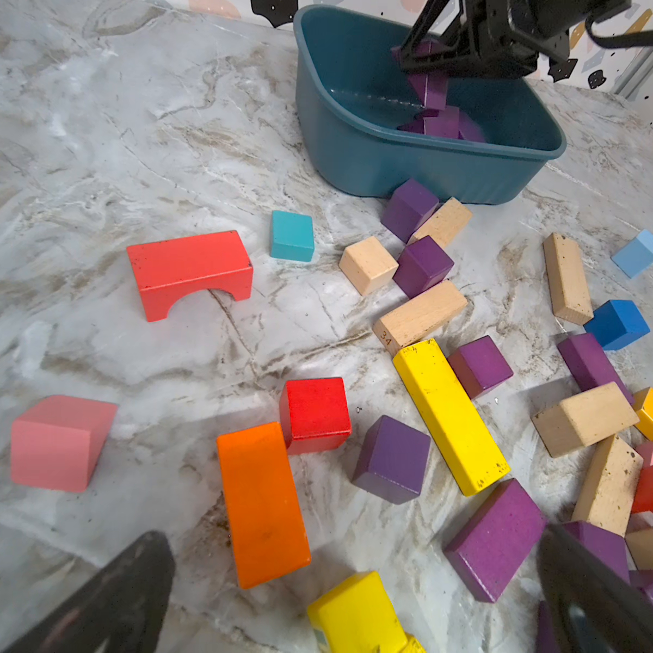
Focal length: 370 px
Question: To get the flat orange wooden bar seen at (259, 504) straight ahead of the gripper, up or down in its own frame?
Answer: down

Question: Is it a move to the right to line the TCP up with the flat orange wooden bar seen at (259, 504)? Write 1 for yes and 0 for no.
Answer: 0

